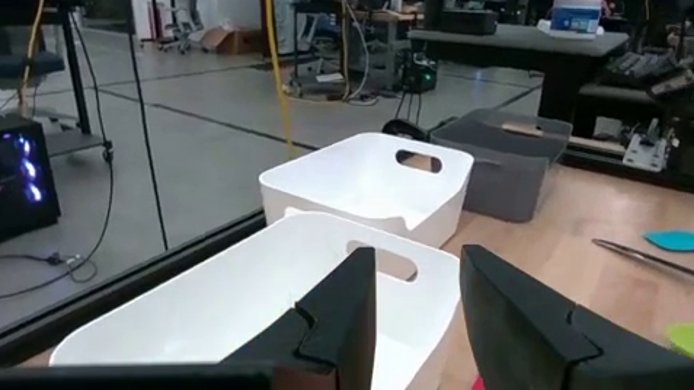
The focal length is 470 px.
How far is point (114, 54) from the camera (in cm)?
507.8
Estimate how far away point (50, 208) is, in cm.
220.7
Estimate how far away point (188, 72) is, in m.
5.43
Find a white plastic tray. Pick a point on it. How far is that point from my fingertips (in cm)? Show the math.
Where the fingertips would meet: pixel (414, 261), depth ≈ 11.0 cm
White plastic tray: pixel (348, 181), depth ≈ 52.5 cm
Forward = object depth - fingertip depth = 52.5 - 11.0 = 41.5 cm
Right of the fingertips ≈ -3.5 cm
Down from the fingertips ≈ -1.7 cm
Distance = √(forward² + right² + down²) = √(41.5² + (-3.5)² + (-1.7)²) = 41.7 cm
